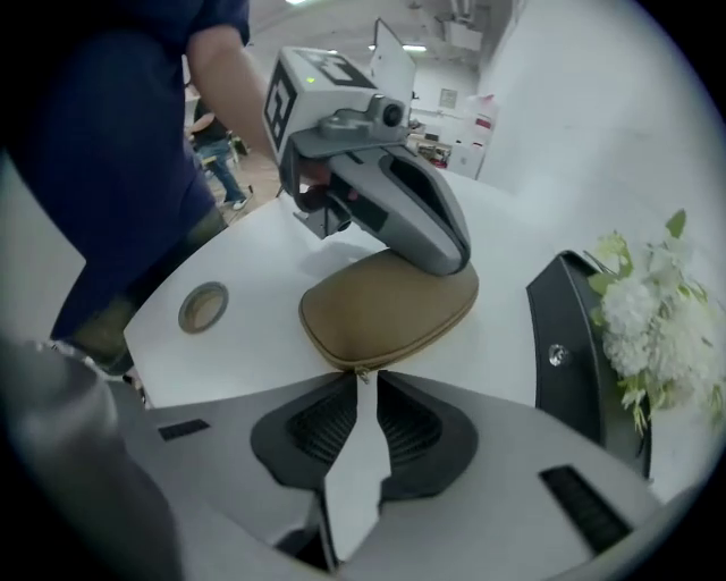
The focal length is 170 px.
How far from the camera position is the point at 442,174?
0.54m

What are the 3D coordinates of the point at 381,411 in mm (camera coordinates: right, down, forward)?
(10, 77, 92)

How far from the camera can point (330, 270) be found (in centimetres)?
19.3

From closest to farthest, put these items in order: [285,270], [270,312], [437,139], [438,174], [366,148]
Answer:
[366,148]
[438,174]
[270,312]
[285,270]
[437,139]

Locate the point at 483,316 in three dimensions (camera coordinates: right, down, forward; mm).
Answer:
(133, 32, 170)

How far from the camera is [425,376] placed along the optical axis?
13.3 cm

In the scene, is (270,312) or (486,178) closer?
(270,312)

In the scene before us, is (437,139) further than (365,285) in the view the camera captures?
Yes

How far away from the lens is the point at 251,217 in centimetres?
25.7

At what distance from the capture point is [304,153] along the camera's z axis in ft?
0.26

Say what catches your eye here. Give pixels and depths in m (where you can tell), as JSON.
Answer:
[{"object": "white table", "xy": [262, 272], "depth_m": 0.183}, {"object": "tan glasses case", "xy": [387, 306]}, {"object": "black box", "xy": [567, 342]}]

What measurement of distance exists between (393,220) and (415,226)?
0.01 meters

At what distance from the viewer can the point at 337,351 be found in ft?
0.31

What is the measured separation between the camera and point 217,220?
0.33 meters

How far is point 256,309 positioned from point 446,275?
17.2 centimetres

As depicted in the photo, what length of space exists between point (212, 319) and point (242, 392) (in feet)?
0.28

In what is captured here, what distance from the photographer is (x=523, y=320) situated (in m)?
0.16

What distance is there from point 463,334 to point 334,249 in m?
0.18
